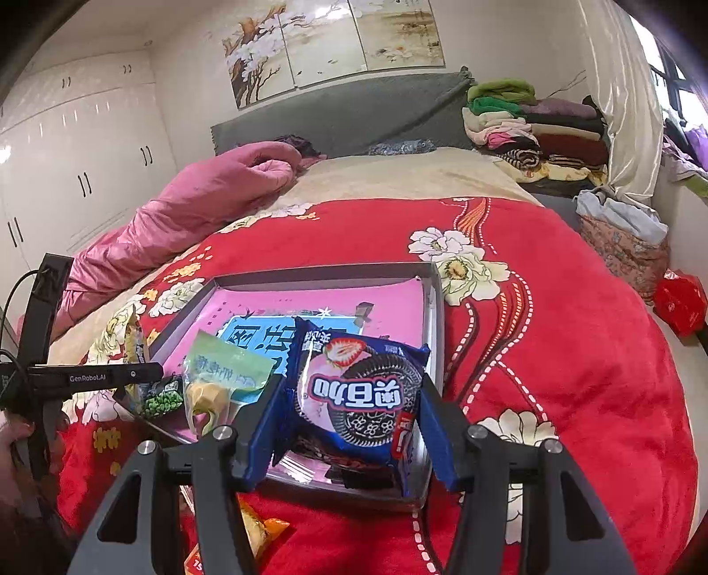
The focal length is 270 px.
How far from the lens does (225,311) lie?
1.080 ft

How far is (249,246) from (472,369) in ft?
1.515

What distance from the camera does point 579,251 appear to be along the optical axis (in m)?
0.272

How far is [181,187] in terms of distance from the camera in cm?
65.3

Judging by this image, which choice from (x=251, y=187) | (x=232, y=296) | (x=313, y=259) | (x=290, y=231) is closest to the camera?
(x=232, y=296)

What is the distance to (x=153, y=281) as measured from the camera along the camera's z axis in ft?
1.493

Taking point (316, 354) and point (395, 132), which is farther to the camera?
point (395, 132)

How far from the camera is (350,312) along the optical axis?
27.8cm

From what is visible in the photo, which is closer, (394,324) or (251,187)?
(394,324)

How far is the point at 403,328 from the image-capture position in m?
0.241

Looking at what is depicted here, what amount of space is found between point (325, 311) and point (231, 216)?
0.725 meters

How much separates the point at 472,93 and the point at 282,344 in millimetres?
1853

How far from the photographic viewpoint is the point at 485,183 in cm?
63.3

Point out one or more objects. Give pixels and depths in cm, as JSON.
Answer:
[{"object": "blue strawberry cookie packet", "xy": [359, 389], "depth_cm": 9.9}, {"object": "pink quilt", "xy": [186, 212], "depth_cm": 66.5}]

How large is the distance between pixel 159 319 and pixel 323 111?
200.2 cm

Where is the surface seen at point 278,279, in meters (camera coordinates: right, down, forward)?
(-0.092, -0.038, 0.336)

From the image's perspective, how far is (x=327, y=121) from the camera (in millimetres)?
1675

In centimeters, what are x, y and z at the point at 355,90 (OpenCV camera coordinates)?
(3.6, -162.6, 152.5)
